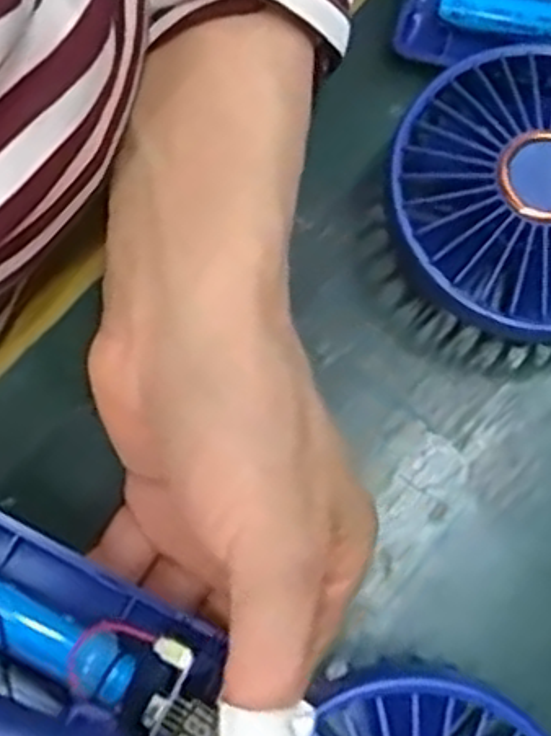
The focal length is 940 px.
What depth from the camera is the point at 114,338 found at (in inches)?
9.09

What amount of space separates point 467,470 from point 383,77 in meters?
0.133

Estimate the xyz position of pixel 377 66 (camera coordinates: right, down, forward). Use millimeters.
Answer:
(35, -103, 311)

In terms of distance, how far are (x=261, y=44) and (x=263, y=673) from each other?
152 millimetres

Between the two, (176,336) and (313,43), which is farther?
(313,43)

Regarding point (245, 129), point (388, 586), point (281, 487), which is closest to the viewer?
point (281, 487)

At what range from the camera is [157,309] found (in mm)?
220

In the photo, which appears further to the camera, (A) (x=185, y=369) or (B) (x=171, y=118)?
(B) (x=171, y=118)

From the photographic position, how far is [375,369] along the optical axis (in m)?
0.295

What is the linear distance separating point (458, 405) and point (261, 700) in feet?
0.373

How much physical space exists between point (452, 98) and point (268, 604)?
150 millimetres

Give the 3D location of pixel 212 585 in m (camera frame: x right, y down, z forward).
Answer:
(-0.017, 0.057, 0.259)

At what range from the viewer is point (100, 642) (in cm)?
24.7

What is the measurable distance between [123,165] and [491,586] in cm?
16.1

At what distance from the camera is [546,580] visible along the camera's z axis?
0.281 metres

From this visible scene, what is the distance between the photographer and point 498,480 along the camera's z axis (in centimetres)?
28.5

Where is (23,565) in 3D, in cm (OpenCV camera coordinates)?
(-6.5, 5.0, 25.1)

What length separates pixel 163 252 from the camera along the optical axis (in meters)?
0.222

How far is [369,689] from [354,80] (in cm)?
19.2

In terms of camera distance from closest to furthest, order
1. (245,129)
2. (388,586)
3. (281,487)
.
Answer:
(281,487) < (245,129) < (388,586)

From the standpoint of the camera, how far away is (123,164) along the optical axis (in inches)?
9.45

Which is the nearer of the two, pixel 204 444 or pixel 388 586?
pixel 204 444

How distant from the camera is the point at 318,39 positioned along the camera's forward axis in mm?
252
